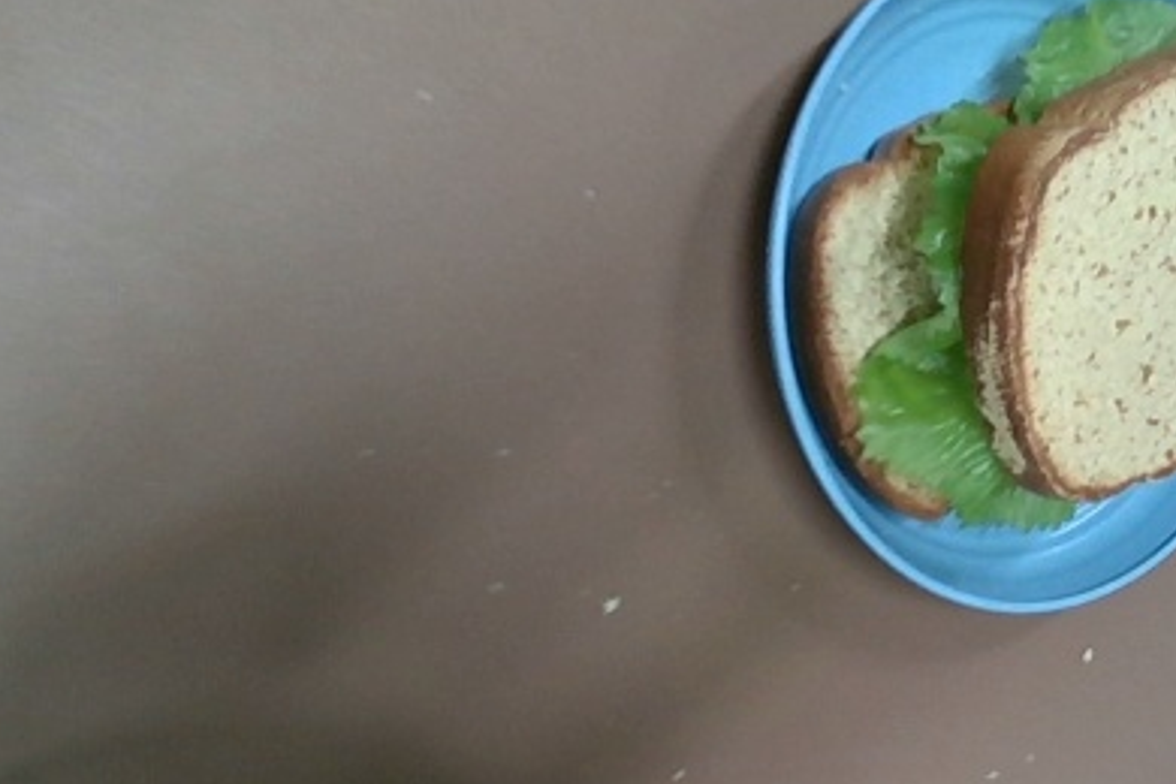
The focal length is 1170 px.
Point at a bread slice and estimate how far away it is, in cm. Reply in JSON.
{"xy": [1156, 233], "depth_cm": 29.9}
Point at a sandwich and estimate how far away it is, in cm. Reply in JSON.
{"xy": [1068, 278], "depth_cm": 28.6}
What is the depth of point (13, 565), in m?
0.251
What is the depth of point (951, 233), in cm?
29.4
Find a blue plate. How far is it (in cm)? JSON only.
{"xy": [936, 40], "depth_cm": 32.9}
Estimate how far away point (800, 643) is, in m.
0.350
